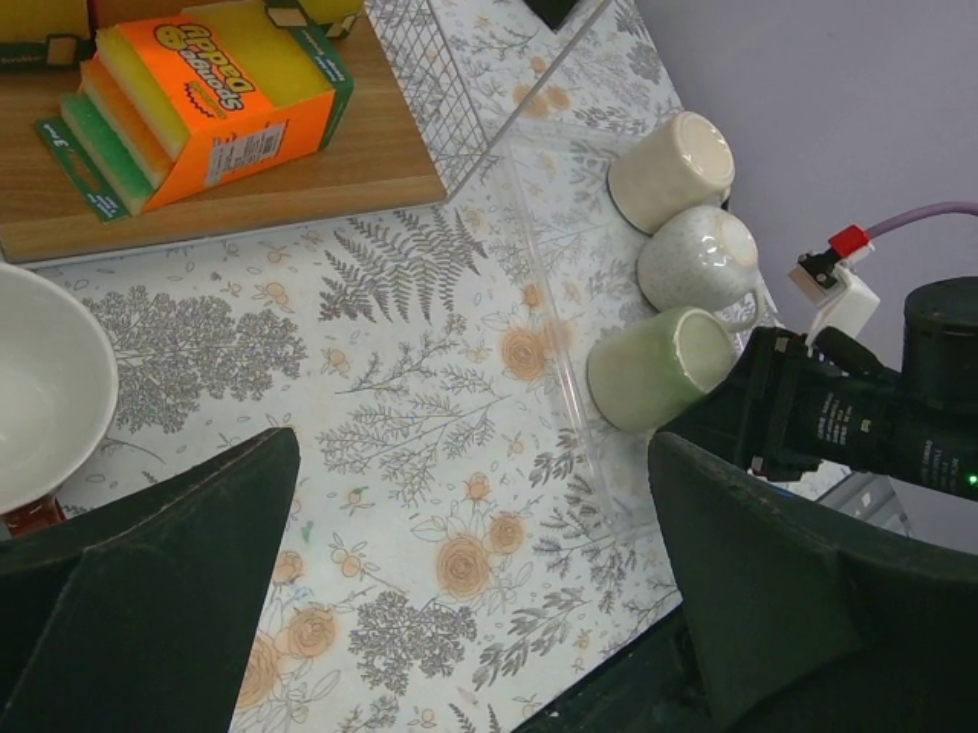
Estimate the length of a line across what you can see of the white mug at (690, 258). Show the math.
Actual size ≈ 10.6 cm
Edge pixels: (645, 246), (761, 279)
Size in the image = √((761 - 645)² + (279 - 246)²) = 121 px
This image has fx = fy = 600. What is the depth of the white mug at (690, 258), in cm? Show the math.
Distance from the camera = focal length × actual size / size in the image = 600 × 10.6 / 121 = 52.6 cm
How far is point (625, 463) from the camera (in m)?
0.501
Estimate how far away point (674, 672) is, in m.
0.464
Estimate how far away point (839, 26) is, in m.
0.596
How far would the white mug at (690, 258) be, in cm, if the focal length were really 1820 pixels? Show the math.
Distance from the camera = focal length × actual size / size in the image = 1820 × 10.6 / 121 = 159.4 cm
